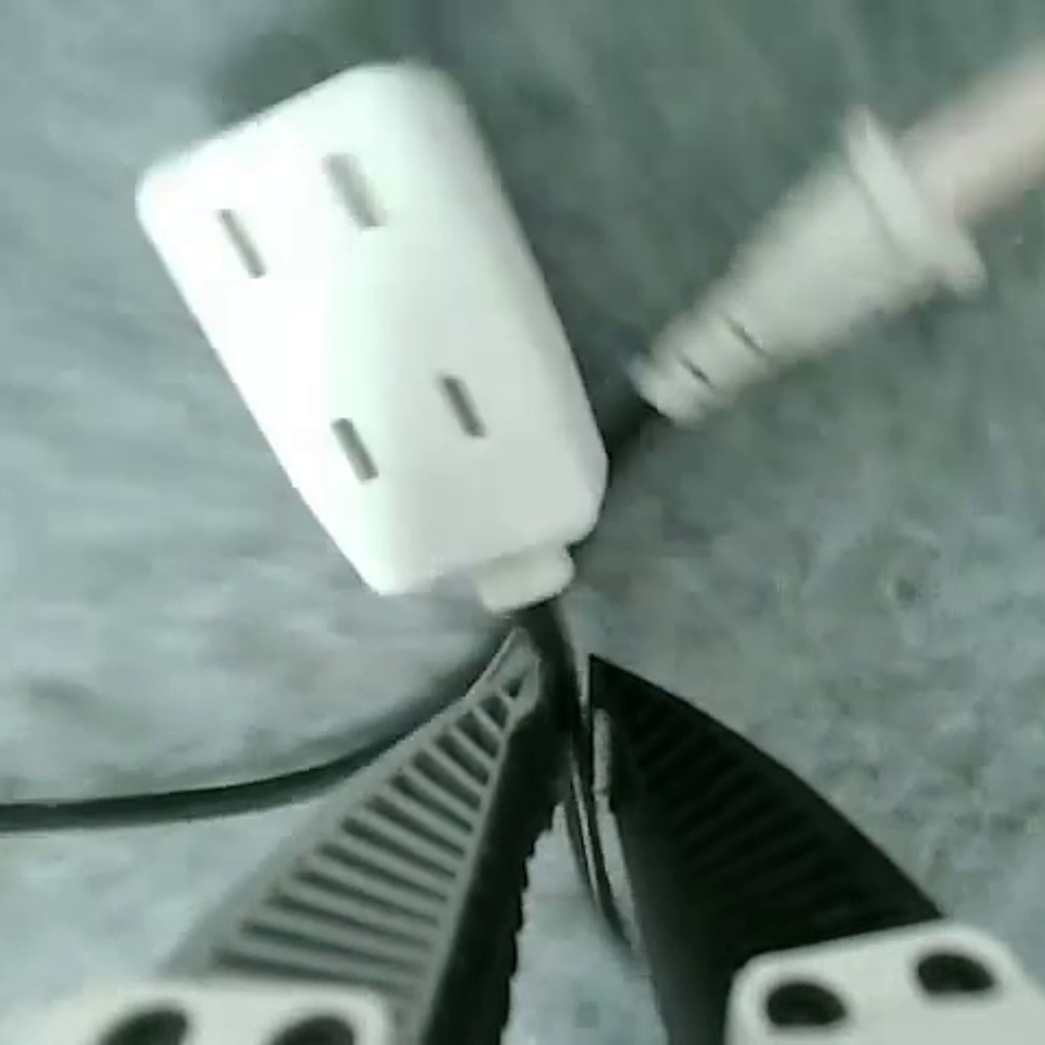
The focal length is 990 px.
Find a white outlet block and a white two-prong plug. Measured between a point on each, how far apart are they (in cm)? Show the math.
White outlet block: pixel (382, 327), depth ~ 9.1 cm
White two-prong plug: pixel (850, 242), depth ~ 9.5 cm
Offset in the image plane ~ 4.5 cm
Depth offset = 9.5 - 9.1 = 0.4 cm
Distance = sqrt(offset in the image plane**2 + depth offset**2) = sqrt(4.5**2 + 0.4**2) = 4.5 cm
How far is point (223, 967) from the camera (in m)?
0.07
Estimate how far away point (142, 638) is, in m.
0.12
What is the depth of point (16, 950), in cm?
14.9
